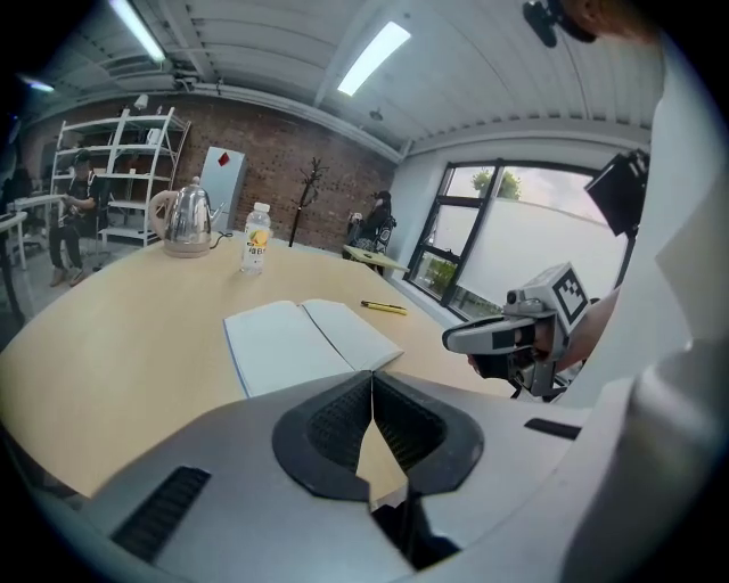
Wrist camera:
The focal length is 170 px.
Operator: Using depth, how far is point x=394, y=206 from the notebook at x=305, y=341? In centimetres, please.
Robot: 339.4 cm
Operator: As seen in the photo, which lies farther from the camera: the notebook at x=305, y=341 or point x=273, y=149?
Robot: point x=273, y=149
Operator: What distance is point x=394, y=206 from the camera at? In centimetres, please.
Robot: 313.2 cm
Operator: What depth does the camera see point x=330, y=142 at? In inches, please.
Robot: 96.4 in
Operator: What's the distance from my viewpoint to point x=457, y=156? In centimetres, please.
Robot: 211.6 cm
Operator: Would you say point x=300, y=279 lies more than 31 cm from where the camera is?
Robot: yep
